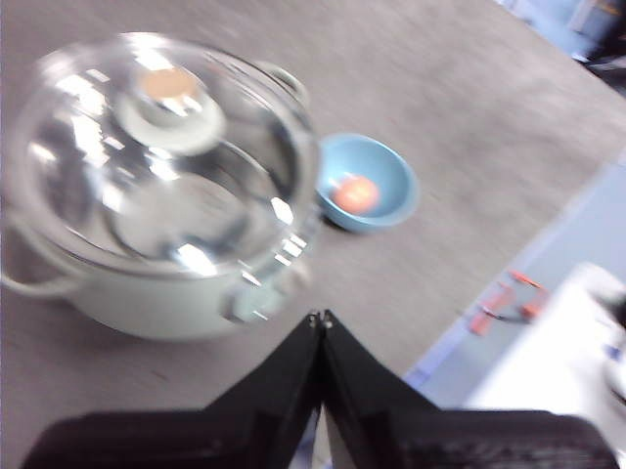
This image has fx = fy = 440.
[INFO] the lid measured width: 230 millimeters
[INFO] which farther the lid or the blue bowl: the blue bowl
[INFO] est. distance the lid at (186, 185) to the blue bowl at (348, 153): 197 millimeters
